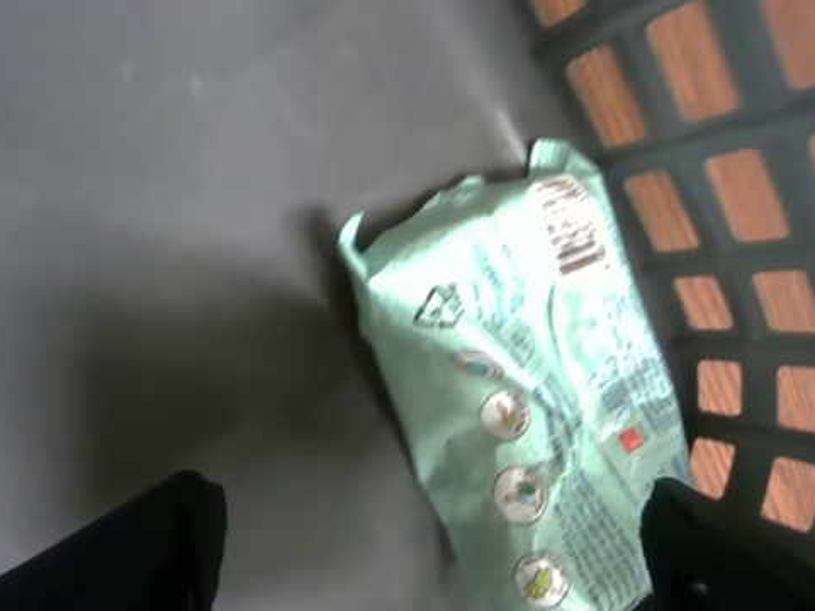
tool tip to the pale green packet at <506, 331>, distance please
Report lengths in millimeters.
47
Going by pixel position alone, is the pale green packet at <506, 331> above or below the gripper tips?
above
